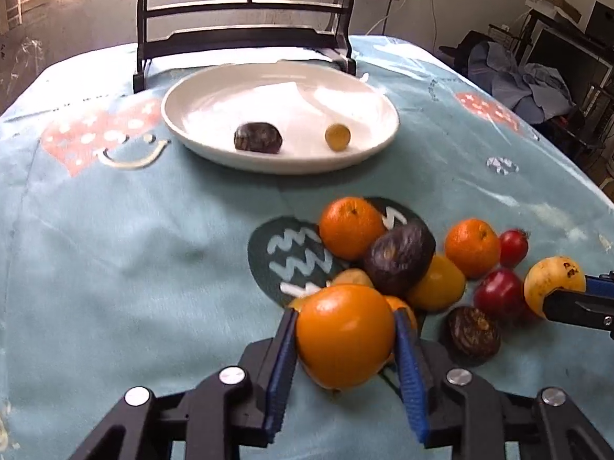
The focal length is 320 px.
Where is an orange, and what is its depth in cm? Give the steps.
Pixel: (351, 224)
Endpoints: (327, 248), (371, 205)
Size in pixels = sqrt((371 - 327)**2 + (248 - 205)**2) = 62 px
Actual size ~ 4.3 cm
Depth = focal length * actual size / size in pixels = 320 * 4.3 / 62 = 22.2 cm
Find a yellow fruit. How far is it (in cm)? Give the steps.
Pixel: (441, 288)
Endpoints: (424, 309), (455, 265)
Size in pixels = sqrt((455 - 424)**2 + (309 - 265)**2) = 54 px
Actual size ~ 3.5 cm
Depth = focal length * actual size / size in pixels = 320 * 3.5 / 54 = 20.7 cm
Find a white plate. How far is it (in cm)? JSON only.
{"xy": [302, 98], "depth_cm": 38.2}
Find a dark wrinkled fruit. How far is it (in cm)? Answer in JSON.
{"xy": [258, 136], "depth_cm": 26.2}
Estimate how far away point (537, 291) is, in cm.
15.6
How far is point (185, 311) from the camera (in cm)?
17.2
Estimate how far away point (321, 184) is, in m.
0.28
